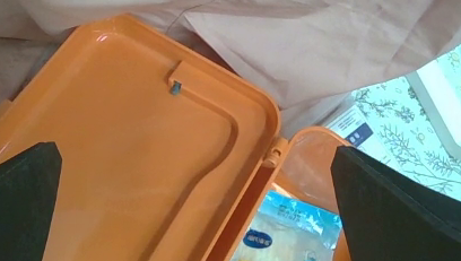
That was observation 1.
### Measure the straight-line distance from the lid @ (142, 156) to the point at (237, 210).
The lid @ (142, 156) and the point at (237, 210) are 0.073 m apart.

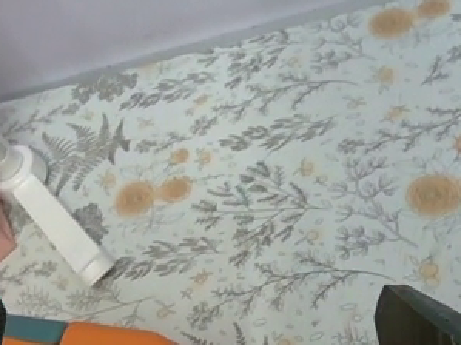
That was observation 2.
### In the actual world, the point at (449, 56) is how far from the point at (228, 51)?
The point at (449, 56) and the point at (228, 51) sit about 0.216 m from each other.

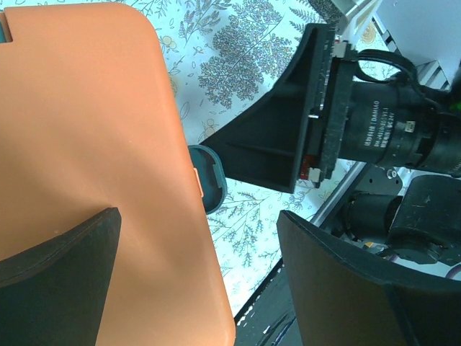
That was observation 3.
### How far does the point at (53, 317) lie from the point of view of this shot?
The camera is separated from the point at (53, 317) by 0.078 m.

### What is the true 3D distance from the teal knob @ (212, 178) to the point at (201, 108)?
The distance separating the teal knob @ (212, 178) and the point at (201, 108) is roughly 0.141 m.

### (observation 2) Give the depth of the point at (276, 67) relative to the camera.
The point at (276, 67) lies at roughly 0.659 m from the camera.

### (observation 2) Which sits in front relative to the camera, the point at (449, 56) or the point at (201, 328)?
From the camera's viewpoint, the closer of the point at (449, 56) and the point at (201, 328) is the point at (201, 328).

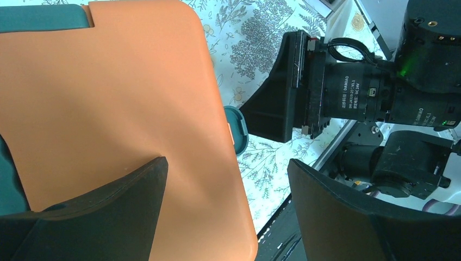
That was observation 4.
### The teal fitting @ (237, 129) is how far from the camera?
The distance between the lens and the teal fitting @ (237, 129) is 0.229 m.

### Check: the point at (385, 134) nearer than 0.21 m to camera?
nope

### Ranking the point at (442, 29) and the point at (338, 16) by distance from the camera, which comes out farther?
Of the point at (442, 29) and the point at (338, 16), the one farther from the camera is the point at (338, 16).

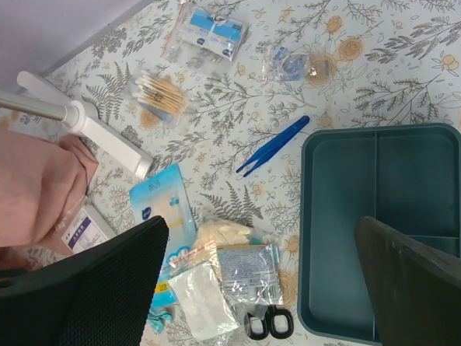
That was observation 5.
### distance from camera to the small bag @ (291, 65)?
The picture puts the small bag @ (291, 65) at a depth of 0.413 m.

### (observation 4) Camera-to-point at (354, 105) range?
From the look of it, the point at (354, 105) is 0.214 m from the camera.

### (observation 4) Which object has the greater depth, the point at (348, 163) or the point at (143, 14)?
For the point at (348, 163) versus the point at (143, 14), the deeper object is the point at (348, 163).

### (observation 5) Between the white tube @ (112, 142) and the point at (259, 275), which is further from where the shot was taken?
Comparing the point at (259, 275) with the white tube @ (112, 142), the object at greater depth is the white tube @ (112, 142).

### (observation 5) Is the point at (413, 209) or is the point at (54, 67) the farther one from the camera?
Between the point at (54, 67) and the point at (413, 209), the one that lies farther from the camera is the point at (54, 67).

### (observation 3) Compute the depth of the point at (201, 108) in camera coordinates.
Looking through the camera, the point at (201, 108) is about 0.341 m away.

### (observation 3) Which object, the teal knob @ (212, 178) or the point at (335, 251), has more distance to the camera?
Depth comparison of the teal knob @ (212, 178) and the point at (335, 251): the farther is the teal knob @ (212, 178).

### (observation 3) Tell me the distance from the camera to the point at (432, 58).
Seen from the camera, the point at (432, 58) lies at a depth of 0.546 m.

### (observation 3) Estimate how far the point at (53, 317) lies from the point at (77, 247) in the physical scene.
The point at (77, 247) and the point at (53, 317) sit about 0.022 m from each other.

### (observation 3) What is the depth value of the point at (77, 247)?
The range from the camera to the point at (77, 247) is 0.094 m.

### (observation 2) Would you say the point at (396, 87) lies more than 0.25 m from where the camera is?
yep

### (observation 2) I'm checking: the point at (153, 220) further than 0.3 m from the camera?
yep

